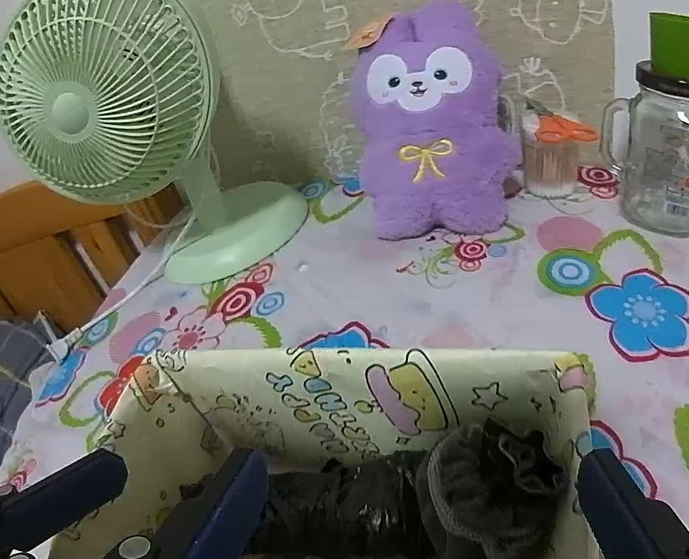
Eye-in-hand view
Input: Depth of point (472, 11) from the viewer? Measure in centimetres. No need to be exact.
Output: 38 centimetres
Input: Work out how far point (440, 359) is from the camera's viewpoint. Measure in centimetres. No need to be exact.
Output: 16 centimetres
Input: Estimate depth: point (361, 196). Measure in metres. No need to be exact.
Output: 0.49 metres
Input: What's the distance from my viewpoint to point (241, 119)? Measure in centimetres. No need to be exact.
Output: 53 centimetres
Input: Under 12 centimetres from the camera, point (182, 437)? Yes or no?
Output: no
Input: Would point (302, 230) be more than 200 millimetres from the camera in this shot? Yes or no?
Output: yes
